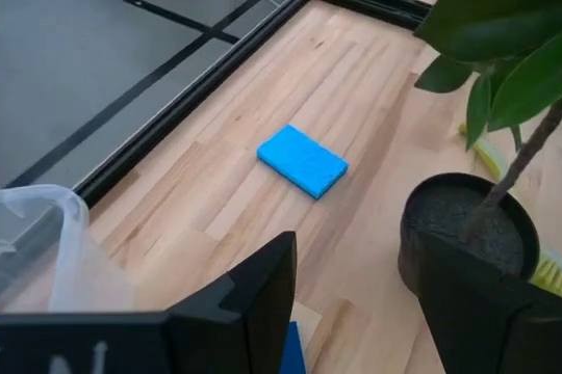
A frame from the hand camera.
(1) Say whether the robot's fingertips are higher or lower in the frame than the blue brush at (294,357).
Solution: higher
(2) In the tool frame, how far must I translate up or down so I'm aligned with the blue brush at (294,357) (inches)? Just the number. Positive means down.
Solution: 7.7
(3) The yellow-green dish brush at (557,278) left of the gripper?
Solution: no
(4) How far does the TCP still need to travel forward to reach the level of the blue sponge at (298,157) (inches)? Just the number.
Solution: 12.7
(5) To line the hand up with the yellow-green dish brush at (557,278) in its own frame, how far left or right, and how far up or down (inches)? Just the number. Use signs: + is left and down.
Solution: [-9.1, 5.9]
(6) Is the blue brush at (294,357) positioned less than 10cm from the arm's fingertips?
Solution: no
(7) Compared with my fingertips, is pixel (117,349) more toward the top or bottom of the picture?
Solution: bottom
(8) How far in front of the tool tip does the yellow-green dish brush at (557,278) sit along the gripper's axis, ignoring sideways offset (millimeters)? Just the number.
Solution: 200
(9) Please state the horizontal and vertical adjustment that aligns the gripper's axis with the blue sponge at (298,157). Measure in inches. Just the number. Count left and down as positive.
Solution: [1.8, 2.1]
